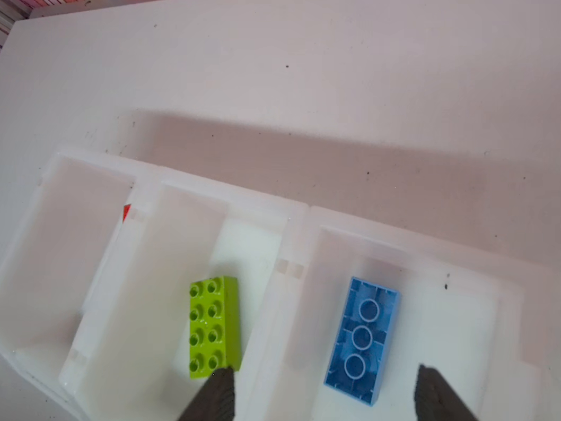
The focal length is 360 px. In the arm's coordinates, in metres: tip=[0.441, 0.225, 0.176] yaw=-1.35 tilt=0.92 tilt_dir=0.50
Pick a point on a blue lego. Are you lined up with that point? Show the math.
Blue lego: pixel (373, 302)
Spot straight below the gripper: (399, 362)
Offset right in the picture ≈ -0.010 m
Offset up in the picture ≈ 0.033 m
Picture right, in the arm's axes = (cos(yaw), sin(yaw)) = (cos(-1.35), sin(-1.35)) = (0.219, -0.976)
Picture up, in the arm's axes = (-sin(yaw), cos(yaw)) = (0.976, 0.219)
Move = offset right × picture right + offset up × picture up = -0.010 × (0.219, -0.976) + 0.033 × (0.976, 0.219) = (0.030, 0.017) m
Target = tip + move = (0.441, 0.225) + (0.030, 0.017) = (0.471, 0.242) m
Distance to move = √(0.030² + 0.017²) = 0.034 m
Lined up (within 0.02 m)? 0.034 ≥ 0.02, so no
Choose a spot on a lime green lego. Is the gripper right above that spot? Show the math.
Lime green lego: pixel (213, 315)
Spot straight below the gripper: (399, 362)
Offset right in the picture ≈ -0.129 m
Offset up in the picture ≈ 0.030 m
Picture right, in the arm's axes = (cos(yaw), sin(yaw)) = (cos(-1.35), sin(-1.35)) = (0.219, -0.976)
Picture up, in the arm's axes = (-sin(yaw), cos(yaw)) = (0.976, 0.219)
Move = offset right × picture right + offset up × picture up = -0.129 × (0.219, -0.976) + 0.030 × (0.976, 0.219) = (0.001, 0.132) m
Target = tip + move = (0.441, 0.225) + (0.001, 0.132) = (0.442, 0.357) m
Distance to move = √(0.001² + 0.132²) = 0.132 m
Lined up (within 0.02 m)? 0.132 ≥ 0.02, so no
